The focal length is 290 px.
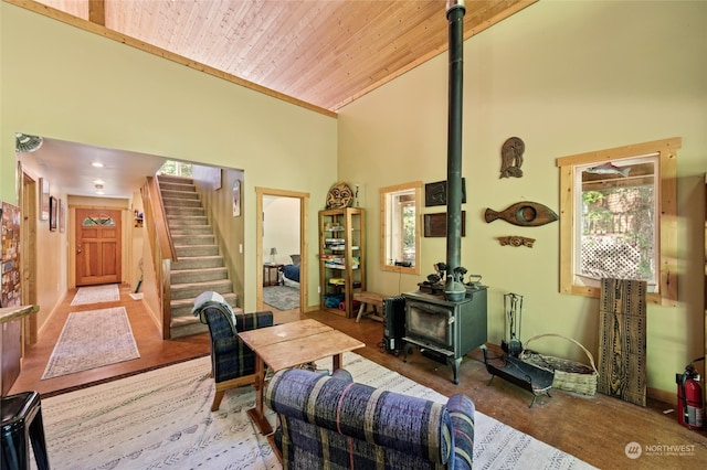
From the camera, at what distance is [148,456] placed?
5.98ft

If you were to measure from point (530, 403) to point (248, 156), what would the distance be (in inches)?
180

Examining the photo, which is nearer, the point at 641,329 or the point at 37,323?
the point at 641,329

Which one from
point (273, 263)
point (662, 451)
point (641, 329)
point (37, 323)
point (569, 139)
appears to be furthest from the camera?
point (273, 263)

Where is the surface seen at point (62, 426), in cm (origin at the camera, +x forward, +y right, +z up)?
(210, -213, -140)

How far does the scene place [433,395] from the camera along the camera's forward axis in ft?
8.39

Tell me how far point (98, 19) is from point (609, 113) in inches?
225

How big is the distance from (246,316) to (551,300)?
10.2ft

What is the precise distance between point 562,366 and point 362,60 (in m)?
4.61

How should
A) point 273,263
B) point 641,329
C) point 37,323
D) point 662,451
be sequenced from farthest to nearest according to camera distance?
point 273,263, point 37,323, point 641,329, point 662,451

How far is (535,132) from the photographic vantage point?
123 inches

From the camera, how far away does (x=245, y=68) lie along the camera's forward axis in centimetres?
465

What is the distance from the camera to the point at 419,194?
4.21 meters

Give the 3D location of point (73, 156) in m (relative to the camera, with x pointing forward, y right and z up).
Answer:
(3.69, -3.60, 1.01)

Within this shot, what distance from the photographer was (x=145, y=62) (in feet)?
11.6

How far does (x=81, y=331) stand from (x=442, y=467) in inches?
207

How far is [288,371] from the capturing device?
3.54 ft

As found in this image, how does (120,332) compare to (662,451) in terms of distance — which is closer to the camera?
(662,451)

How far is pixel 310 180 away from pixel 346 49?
214cm

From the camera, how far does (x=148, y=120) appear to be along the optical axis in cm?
355

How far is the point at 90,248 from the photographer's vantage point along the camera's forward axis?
7789 millimetres

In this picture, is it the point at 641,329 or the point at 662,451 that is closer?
the point at 662,451

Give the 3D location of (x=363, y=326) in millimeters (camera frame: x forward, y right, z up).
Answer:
(4398, 161, -1395)
